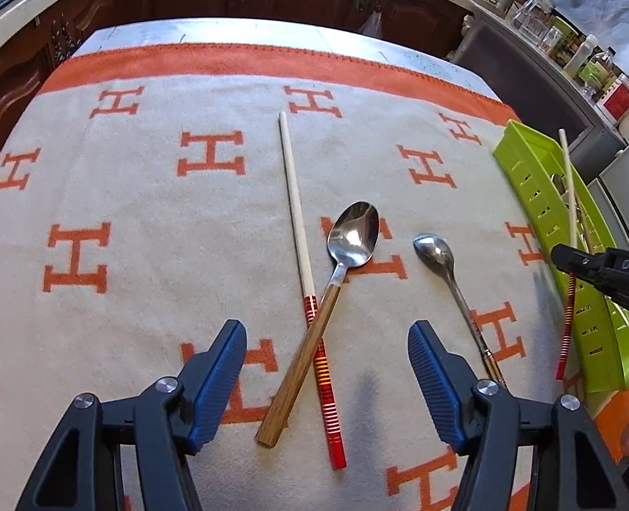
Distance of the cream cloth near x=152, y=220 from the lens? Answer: The depth is 15.7 centimetres.
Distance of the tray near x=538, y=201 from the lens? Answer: The depth is 23.4 centimetres.
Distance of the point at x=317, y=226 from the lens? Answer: The depth is 18.2 centimetres.
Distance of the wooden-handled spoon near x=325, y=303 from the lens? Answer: The depth is 15.4 centimetres.
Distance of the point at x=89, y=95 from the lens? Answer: The depth is 19.1 centimetres.
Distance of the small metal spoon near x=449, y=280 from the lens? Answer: The depth is 18.6 centimetres.
